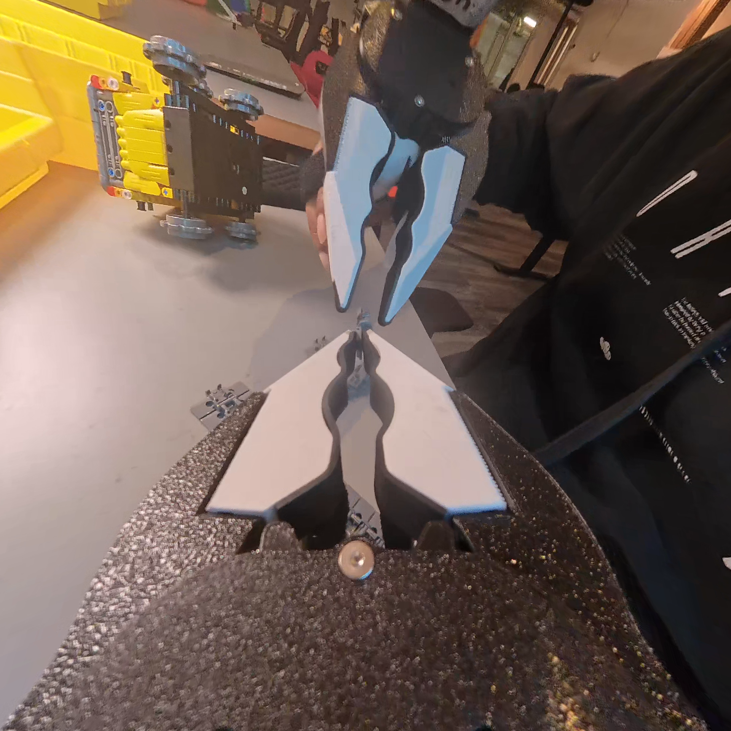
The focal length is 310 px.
- Which is the more distant of point (129, 507) and point (457, 263)?
- Point (457, 263).
- Kindly provide the distance between point (210, 336) and point (457, 263).
- Around 2328 millimetres.
- Quick one: point (210, 336) or point (396, 62), which is farther out from the camera?
- Point (210, 336).
- Give me the depth of point (618, 407).
- Around 189 millimetres.
